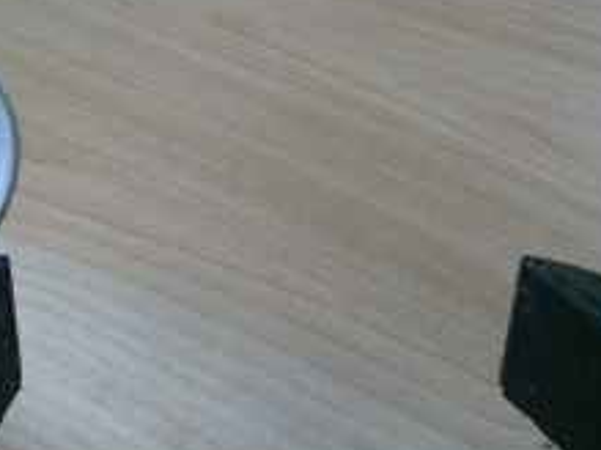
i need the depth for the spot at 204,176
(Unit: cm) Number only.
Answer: 19.3
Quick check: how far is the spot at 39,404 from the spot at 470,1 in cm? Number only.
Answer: 22.2
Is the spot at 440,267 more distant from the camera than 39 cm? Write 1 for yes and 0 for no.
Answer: 0
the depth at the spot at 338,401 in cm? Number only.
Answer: 15.8
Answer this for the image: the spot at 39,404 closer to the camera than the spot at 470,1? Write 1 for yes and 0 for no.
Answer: 1
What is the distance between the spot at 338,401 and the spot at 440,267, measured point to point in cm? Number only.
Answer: 5.3
